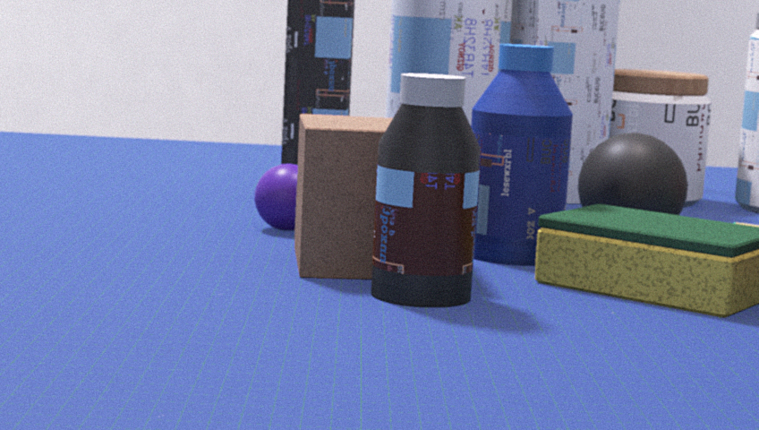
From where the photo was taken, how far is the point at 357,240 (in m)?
0.655

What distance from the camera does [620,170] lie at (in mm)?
783

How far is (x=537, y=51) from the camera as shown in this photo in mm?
712

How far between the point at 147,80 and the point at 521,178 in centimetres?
299.3

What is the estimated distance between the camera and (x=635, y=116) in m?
0.954

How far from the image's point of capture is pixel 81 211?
0.818 meters

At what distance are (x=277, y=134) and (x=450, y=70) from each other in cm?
300.3

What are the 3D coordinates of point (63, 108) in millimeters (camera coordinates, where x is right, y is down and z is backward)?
(-826, -278, -3448)

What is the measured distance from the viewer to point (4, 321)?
542mm

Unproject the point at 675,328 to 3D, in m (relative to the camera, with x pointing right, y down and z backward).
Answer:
(0.133, 0.051, -0.590)

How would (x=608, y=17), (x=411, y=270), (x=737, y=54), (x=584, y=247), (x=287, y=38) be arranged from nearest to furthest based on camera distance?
(x=411, y=270) < (x=584, y=247) < (x=287, y=38) < (x=608, y=17) < (x=737, y=54)

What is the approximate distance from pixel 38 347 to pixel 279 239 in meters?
0.266

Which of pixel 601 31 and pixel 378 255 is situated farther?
pixel 601 31

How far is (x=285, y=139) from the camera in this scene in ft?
2.927

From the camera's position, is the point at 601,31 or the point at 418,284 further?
the point at 601,31

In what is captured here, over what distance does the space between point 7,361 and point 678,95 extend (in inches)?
23.78

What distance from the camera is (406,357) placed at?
51.7 centimetres
